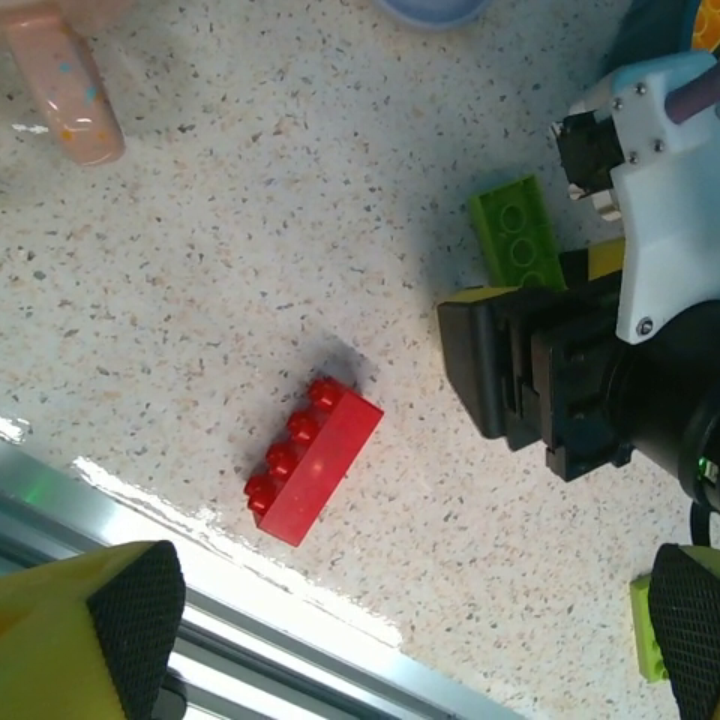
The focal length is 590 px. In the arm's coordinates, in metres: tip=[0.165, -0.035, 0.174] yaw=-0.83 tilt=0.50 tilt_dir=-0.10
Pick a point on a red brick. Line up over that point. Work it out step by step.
Red brick: pixel (311, 462)
Where the gripper would land: (268, 387)
Error right in the image ≈ 0.012 m
Error up in the image ≈ -0.024 m
Image right, in the arm's axes = (cos(yaw), sin(yaw)) = (cos(-0.83), sin(-0.83)) = (0.675, -0.738)
Image up, in the arm's axes = (-sin(yaw), cos(yaw)) = (0.738, 0.675)
Move = error right · image right + error up · image up = 0.012 · (0.675, -0.738) + (-0.024) · (0.738, 0.675) = (-0.010, -0.025) m
Target = tip + move = (0.165, -0.035) + (-0.010, -0.025) = (0.155, -0.060) m
Distance to move = √((-0.010)² + (-0.025)²) = 0.027 m
Lined up already (within 0.02 m)? 0.027 ≥ 0.02, so no
